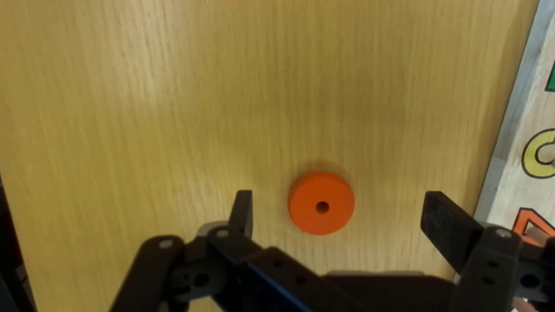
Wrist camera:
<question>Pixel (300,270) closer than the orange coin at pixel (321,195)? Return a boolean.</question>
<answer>true</answer>
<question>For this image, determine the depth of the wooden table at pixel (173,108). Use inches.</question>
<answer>roughly 6.6 in</answer>
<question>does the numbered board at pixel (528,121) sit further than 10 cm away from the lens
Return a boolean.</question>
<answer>true</answer>
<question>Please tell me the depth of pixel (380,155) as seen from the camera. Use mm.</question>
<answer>roughly 177 mm</answer>
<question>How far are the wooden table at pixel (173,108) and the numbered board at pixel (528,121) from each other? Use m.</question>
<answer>roughly 0.182 m</answer>
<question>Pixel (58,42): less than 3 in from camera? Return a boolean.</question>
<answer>false</answer>
